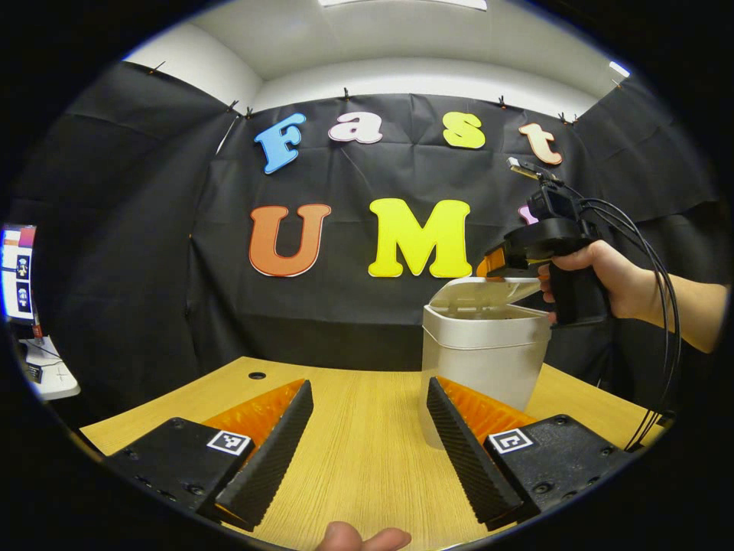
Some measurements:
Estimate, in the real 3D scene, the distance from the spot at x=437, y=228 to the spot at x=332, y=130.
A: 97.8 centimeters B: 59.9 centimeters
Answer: B
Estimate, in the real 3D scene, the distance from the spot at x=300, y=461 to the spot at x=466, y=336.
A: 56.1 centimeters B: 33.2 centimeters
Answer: B
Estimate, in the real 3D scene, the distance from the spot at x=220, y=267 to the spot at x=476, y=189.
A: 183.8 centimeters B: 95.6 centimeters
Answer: B
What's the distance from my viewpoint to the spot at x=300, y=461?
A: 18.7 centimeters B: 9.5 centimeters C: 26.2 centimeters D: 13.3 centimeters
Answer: C
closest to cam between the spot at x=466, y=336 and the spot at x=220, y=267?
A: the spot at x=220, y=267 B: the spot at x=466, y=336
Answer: B
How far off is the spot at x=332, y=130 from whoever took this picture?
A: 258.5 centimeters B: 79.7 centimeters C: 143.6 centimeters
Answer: B
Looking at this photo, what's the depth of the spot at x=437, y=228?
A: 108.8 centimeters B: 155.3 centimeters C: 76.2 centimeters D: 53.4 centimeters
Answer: C
